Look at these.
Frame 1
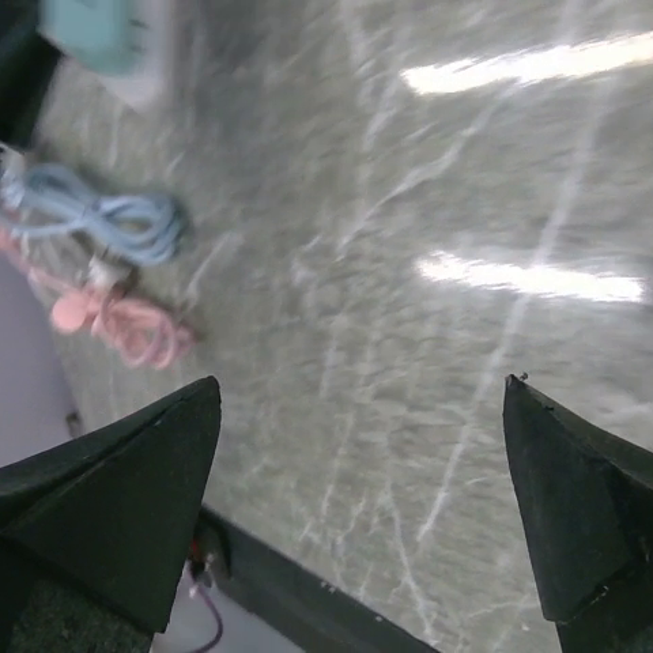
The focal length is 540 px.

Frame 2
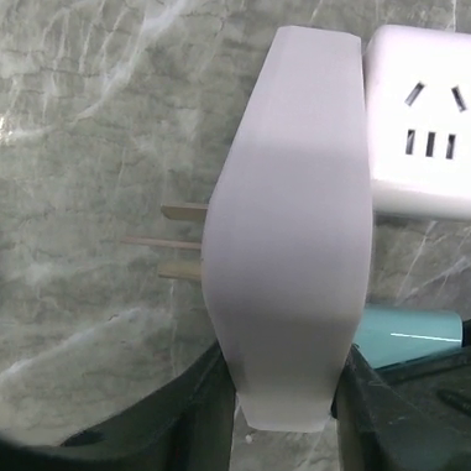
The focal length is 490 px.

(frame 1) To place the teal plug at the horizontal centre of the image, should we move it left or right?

Right

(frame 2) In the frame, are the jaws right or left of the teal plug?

Left

